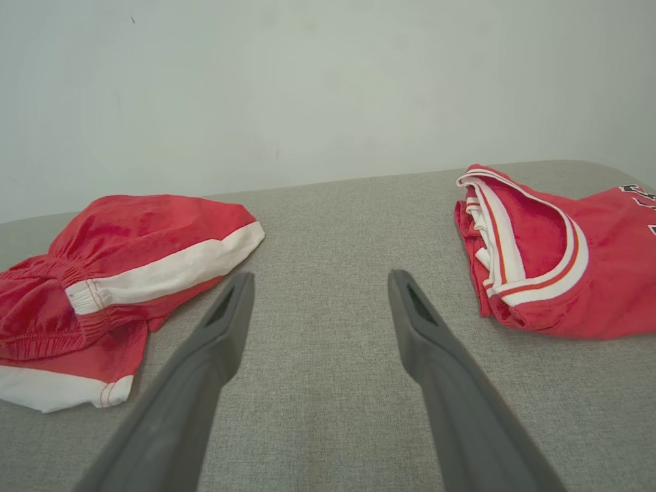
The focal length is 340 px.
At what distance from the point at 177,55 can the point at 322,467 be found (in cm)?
65.1

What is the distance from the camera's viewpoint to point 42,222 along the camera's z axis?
0.494 meters

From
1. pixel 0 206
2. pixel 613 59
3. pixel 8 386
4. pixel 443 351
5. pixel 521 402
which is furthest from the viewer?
pixel 0 206

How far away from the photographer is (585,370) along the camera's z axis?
0.194 m

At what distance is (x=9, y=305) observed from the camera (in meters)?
0.233

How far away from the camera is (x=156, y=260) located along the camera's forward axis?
260 mm

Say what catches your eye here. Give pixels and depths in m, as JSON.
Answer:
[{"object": "jersey", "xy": [612, 266], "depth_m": 0.221}]

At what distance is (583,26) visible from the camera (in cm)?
53.0

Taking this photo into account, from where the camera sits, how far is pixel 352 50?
0.565 m

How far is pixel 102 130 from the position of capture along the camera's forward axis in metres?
0.647

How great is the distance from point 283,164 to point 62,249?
0.450 m

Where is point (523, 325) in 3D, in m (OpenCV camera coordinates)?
(0.117, 0.048, 0.195)

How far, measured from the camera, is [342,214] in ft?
1.233

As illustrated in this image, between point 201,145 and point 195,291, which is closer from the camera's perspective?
point 195,291

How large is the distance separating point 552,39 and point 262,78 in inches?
18.89

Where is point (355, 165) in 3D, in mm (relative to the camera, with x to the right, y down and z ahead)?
(53, -158, 661)

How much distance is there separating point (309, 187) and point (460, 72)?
339 millimetres

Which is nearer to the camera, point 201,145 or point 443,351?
point 443,351
